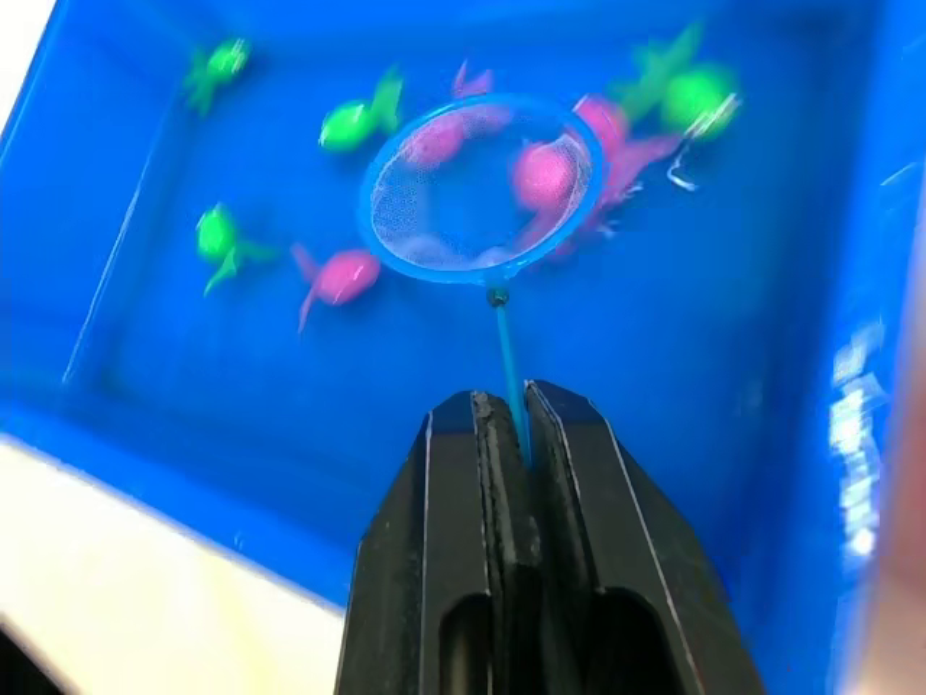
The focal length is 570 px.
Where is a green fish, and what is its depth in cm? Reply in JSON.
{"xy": [352, 122], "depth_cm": 20.6}
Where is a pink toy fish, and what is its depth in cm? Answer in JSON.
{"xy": [352, 271], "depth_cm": 18.9}
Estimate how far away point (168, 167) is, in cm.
25.8
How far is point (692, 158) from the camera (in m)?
0.161
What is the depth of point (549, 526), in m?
0.069
